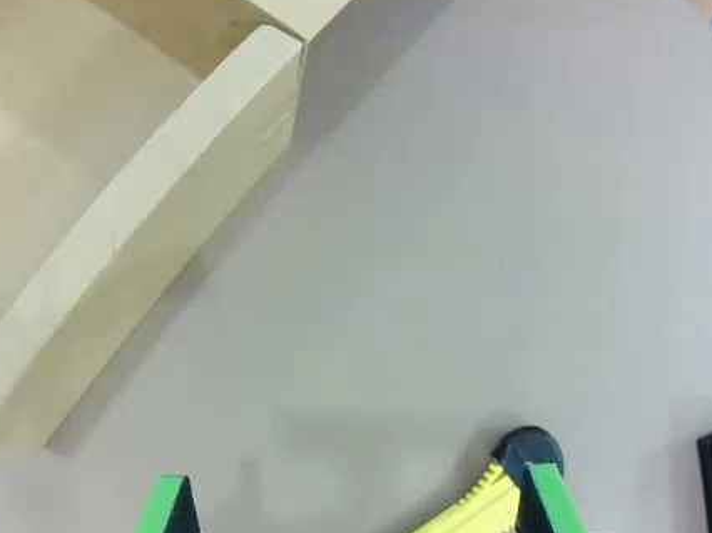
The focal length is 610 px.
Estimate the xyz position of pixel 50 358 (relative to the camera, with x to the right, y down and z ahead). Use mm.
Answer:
(-99, 29, 178)

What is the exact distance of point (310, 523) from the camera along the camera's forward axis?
0.805ft

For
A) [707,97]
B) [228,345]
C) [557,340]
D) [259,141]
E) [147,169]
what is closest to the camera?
[147,169]

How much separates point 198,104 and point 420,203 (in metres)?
0.13

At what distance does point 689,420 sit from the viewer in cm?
28.7

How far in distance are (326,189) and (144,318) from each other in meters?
0.10

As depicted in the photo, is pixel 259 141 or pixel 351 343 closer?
pixel 259 141

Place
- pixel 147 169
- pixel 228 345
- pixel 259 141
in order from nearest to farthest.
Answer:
1. pixel 147 169
2. pixel 259 141
3. pixel 228 345

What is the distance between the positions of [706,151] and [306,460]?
0.964 feet

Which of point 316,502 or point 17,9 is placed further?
point 17,9

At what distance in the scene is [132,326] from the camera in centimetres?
24.8

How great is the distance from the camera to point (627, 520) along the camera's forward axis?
0.884 ft

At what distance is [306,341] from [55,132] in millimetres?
157

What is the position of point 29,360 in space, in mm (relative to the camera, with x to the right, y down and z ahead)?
(-98, 27, 162)

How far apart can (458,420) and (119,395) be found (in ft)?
0.50

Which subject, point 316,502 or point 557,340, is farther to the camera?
point 557,340

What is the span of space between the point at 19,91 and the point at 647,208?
0.34 m

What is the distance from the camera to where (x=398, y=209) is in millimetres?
283

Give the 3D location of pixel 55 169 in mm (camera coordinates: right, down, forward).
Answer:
(-141, -48, 260)

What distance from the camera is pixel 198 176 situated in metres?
0.20

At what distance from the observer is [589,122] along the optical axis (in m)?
0.31

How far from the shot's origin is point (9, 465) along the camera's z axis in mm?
228

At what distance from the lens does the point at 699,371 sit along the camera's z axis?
0.29 meters
